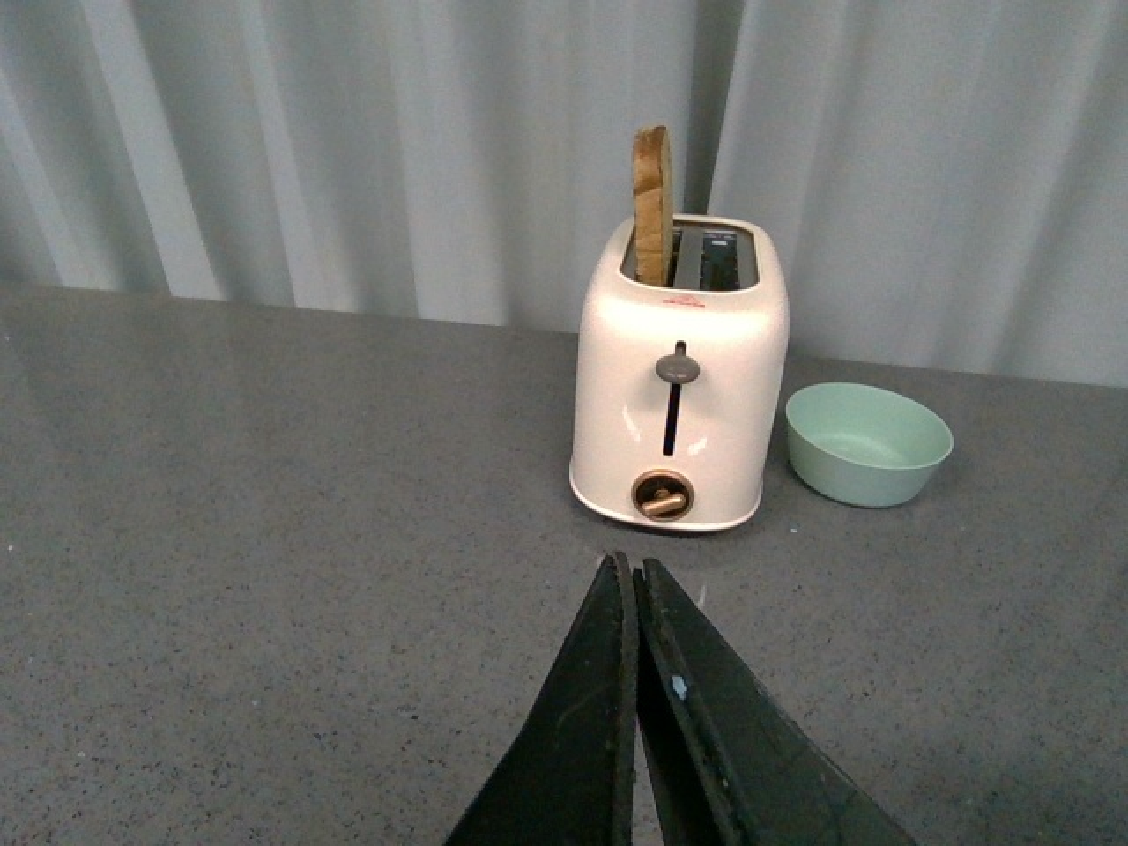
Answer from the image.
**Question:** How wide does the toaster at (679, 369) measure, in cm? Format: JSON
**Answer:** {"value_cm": 12.1}

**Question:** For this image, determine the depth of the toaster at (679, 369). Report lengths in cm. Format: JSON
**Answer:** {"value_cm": 37.4}

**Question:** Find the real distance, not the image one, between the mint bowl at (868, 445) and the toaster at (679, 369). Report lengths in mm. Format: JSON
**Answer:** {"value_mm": 283}

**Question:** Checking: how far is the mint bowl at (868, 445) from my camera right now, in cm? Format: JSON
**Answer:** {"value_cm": 58.0}

